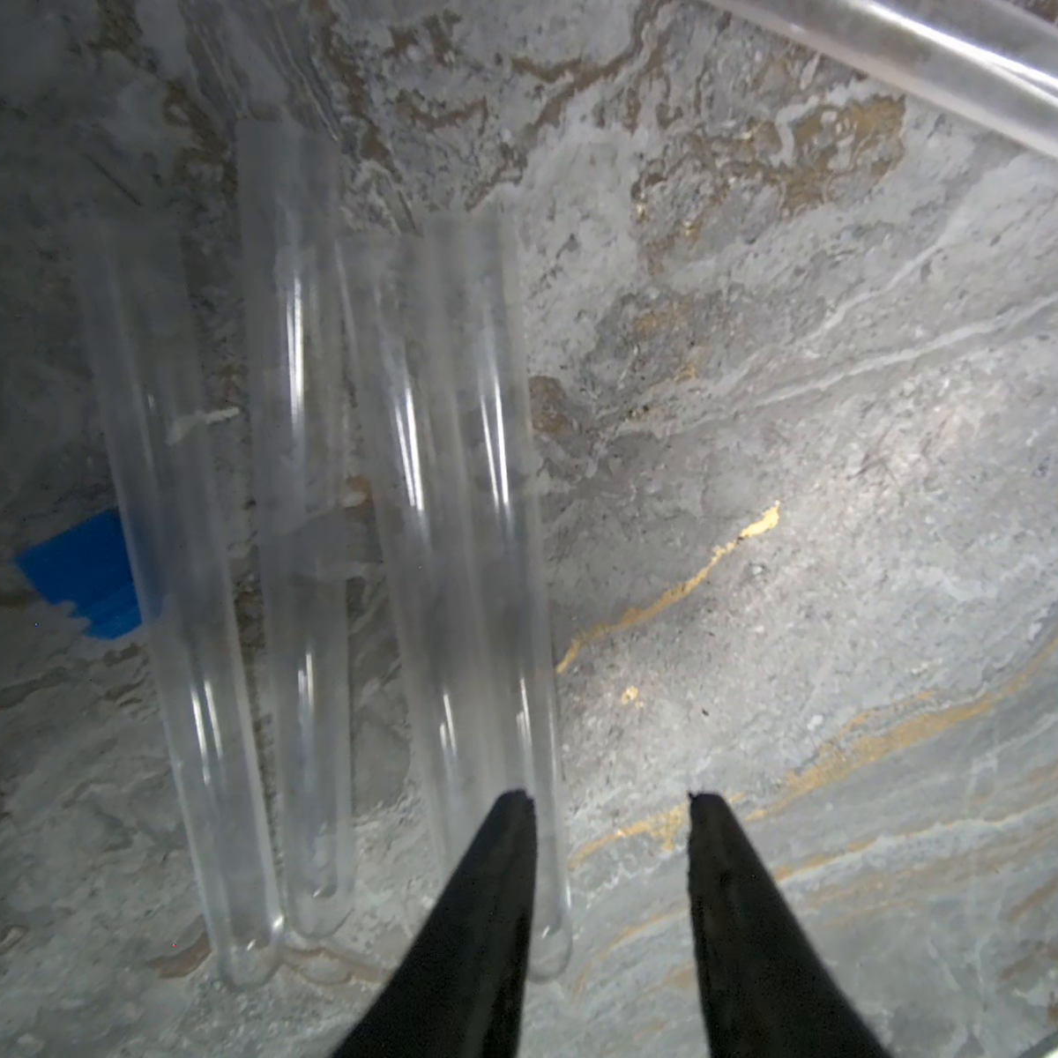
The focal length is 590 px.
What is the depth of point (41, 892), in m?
0.137
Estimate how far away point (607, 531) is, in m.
0.120
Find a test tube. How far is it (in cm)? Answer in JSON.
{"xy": [137, 317], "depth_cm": 10.9}
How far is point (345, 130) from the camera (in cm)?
10.3
